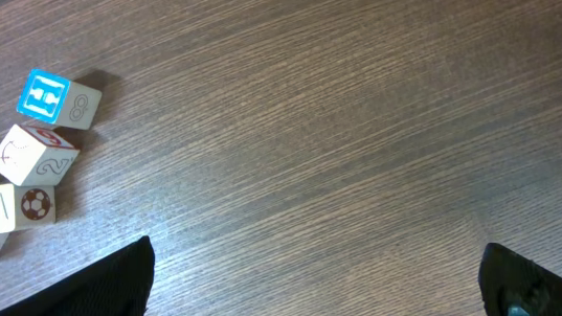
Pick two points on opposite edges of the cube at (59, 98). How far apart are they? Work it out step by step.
Real span ≈ 2.9 cm
Edge pixels: (51, 123), (66, 79)
Span in pixels = √((66 - 51)² + (123 - 79)²) = 46 px
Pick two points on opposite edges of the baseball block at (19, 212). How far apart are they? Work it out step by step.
Real span ≈ 2.7 cm
Edge pixels: (17, 187), (21, 229)
Span in pixels = √((21 - 17)² + (229 - 187)²) = 42 px
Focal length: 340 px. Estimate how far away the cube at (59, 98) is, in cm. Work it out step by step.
Distance = focal length · real span / span in pixels = 340 · 2.9 / 46 = 21.4 cm
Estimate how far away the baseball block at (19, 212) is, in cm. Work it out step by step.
Distance = focal length · real span / span in pixels = 340 · 2.7 / 42 = 21.9 cm
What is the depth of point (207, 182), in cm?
23.2
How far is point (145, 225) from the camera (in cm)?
23.2
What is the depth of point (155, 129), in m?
0.24
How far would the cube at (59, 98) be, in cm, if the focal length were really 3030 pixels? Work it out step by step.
Distance = focal length · real span / span in pixels = 3030 · 2.9 / 46 = 191.0 cm
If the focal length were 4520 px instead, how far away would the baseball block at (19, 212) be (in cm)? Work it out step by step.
Distance = focal length · real span / span in pixels = 4520 · 2.7 / 42 = 290.6 cm
